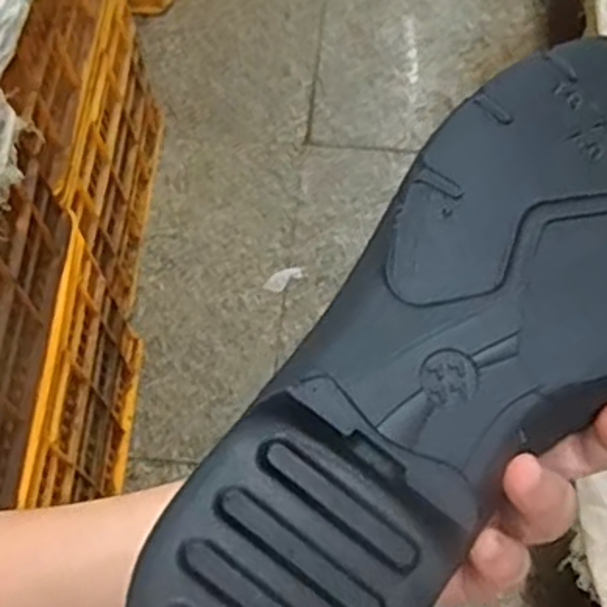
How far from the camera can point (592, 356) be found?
263 mm

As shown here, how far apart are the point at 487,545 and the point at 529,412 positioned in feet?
0.14

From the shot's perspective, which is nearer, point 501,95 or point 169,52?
point 501,95

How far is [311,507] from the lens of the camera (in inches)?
10.09

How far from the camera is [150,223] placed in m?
1.59

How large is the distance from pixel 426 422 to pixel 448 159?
0.272ft

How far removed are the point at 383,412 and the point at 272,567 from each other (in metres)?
0.05

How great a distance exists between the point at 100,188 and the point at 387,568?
3.817 feet

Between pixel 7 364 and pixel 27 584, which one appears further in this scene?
pixel 7 364

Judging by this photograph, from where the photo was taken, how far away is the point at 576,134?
0.941 feet

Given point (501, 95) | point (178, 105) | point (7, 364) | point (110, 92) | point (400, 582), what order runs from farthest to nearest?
point (178, 105)
point (110, 92)
point (7, 364)
point (501, 95)
point (400, 582)

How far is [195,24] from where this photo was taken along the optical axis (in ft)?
5.93

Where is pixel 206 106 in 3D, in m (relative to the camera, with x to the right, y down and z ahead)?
(-0.187, -0.380, 1.723)

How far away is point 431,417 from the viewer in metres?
0.25

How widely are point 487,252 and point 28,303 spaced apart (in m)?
0.83

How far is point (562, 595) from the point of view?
126.0 cm

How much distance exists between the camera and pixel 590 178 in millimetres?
283

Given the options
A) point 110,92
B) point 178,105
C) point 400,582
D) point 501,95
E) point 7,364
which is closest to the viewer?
point 400,582

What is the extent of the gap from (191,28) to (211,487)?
1676 millimetres

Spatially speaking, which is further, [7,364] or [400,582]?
[7,364]

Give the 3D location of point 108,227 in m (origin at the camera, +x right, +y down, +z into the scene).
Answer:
(-0.307, -0.120, 1.398)

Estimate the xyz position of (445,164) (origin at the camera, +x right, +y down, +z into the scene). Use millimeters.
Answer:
(44, -43, 277)

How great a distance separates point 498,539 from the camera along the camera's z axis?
260mm
